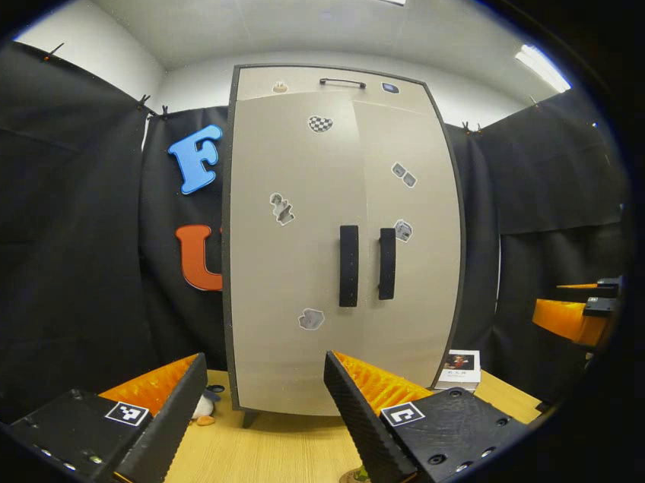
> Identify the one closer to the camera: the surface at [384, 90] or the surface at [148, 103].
the surface at [384, 90]
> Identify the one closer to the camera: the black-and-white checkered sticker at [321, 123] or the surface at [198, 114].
the black-and-white checkered sticker at [321, 123]
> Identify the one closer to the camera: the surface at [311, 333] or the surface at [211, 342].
the surface at [311, 333]
